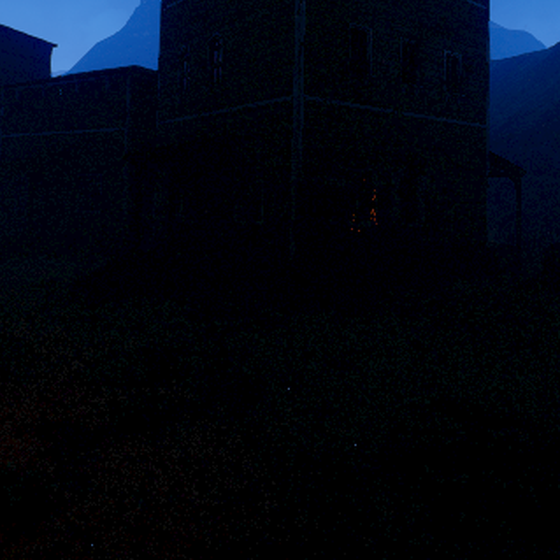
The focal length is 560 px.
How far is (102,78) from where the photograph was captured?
2106 cm

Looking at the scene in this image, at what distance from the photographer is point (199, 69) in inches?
663

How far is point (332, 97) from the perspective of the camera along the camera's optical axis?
1363 cm

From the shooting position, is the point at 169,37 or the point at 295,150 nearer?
the point at 295,150

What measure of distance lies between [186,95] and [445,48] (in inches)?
325

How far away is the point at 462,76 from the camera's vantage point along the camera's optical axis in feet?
54.4

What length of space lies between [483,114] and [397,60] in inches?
173

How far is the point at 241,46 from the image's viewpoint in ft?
48.7

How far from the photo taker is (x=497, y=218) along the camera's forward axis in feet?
95.2

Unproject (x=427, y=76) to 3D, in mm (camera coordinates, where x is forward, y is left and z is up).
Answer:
(15628, -4376, 6022)

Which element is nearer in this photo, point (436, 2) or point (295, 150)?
point (295, 150)

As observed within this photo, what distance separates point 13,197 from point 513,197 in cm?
2543

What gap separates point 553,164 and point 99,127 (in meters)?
27.7

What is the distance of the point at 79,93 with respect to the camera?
21.9 meters

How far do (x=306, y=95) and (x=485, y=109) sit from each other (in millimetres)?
7654

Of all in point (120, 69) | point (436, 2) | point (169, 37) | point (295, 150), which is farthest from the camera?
point (120, 69)

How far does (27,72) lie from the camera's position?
101ft

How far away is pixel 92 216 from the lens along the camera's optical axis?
22099 mm

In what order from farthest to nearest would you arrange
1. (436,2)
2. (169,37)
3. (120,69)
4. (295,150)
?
(120,69)
(169,37)
(436,2)
(295,150)

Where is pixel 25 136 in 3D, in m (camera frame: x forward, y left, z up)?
(24.04, 10.75, 6.18)

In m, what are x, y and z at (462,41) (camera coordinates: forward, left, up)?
(16.40, -5.79, 7.53)

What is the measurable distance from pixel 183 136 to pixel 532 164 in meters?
26.4
